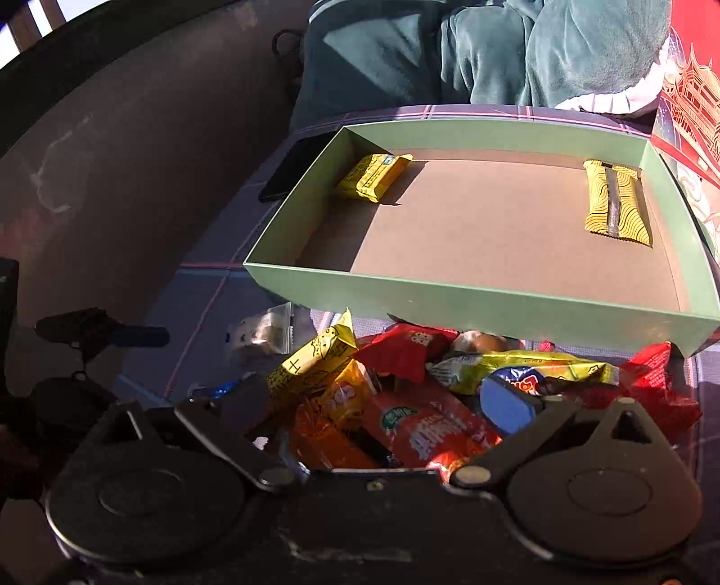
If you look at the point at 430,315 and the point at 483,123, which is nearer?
the point at 430,315

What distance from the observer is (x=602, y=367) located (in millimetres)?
143

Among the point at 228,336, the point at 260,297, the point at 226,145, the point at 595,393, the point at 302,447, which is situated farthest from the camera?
the point at 226,145

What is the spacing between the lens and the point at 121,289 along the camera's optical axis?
2.532 feet

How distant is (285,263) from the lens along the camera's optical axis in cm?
31.9

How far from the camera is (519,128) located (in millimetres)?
311

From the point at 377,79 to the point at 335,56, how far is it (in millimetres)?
110

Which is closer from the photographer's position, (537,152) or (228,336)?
(228,336)

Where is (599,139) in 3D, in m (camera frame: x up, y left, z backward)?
(0.172, -0.249, -0.278)

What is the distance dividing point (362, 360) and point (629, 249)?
0.849ft

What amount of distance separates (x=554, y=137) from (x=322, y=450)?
0.373 m

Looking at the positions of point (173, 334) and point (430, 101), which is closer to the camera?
point (173, 334)

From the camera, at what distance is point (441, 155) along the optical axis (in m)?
0.377

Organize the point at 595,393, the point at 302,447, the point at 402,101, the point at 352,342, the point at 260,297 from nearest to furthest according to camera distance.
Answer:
1. the point at 595,393
2. the point at 302,447
3. the point at 352,342
4. the point at 260,297
5. the point at 402,101

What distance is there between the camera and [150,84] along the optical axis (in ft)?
2.295

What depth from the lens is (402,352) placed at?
21.4 cm

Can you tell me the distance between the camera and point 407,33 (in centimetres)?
49.6

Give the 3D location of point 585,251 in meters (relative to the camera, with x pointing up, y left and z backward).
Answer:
(0.039, -0.188, -0.254)

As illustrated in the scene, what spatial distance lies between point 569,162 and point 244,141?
1.156 m

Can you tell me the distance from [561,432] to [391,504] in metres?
0.048

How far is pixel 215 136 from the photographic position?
98.7 cm

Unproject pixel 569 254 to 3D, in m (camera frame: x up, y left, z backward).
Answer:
(0.036, -0.171, -0.257)

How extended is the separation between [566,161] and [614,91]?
6.98 inches
